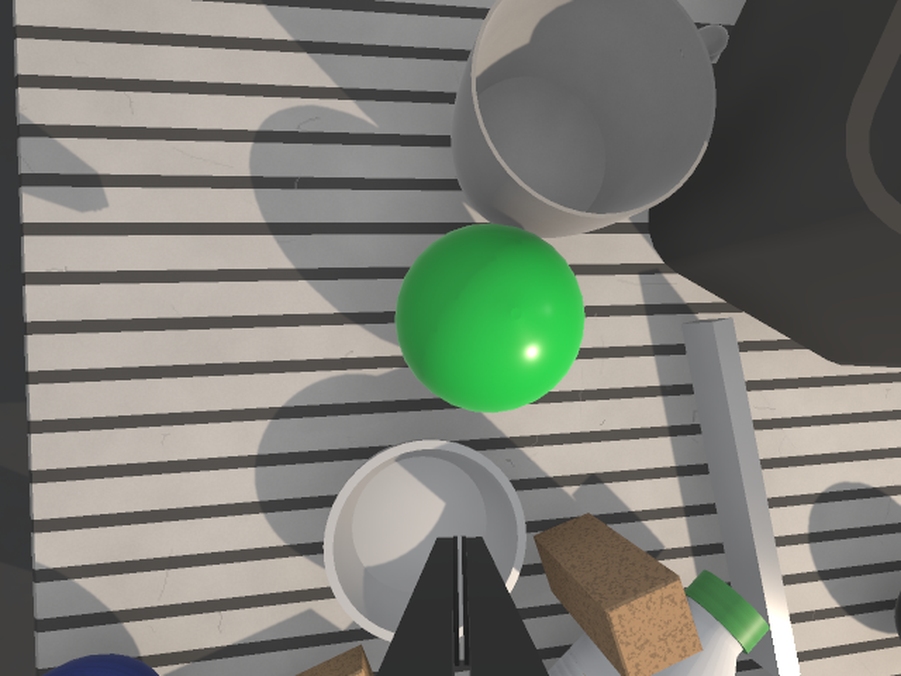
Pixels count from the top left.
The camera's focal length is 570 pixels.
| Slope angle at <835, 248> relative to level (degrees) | 90° |
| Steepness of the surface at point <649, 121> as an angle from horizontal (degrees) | 85° |
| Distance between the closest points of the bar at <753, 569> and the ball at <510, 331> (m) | 0.066 m |
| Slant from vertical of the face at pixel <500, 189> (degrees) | 1° |
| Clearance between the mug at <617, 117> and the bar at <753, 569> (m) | 0.063 m |
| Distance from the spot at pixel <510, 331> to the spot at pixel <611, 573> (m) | 0.095 m |
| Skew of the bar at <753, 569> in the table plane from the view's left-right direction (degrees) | 78° |
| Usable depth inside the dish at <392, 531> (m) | 0.022 m |
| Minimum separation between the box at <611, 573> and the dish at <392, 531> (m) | 0.012 m |
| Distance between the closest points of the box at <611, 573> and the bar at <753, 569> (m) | 0.059 m |
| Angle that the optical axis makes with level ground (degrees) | 80° |
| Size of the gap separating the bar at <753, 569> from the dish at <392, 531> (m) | 0.098 m |
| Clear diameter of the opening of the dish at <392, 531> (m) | 0.071 m |
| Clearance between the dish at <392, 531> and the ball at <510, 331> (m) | 0.015 m |
